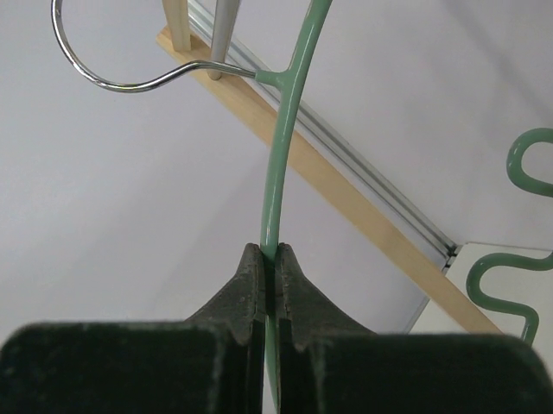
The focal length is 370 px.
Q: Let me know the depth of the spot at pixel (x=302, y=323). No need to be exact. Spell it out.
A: Seven centimetres
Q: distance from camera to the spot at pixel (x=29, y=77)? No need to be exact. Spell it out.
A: Sixty-one centimetres
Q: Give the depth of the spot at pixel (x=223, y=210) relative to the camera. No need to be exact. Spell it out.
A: Seventy-one centimetres
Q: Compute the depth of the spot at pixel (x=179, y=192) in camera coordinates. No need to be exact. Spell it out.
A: Sixty-eight centimetres
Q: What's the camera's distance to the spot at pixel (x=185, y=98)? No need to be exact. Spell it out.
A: Sixty-nine centimetres
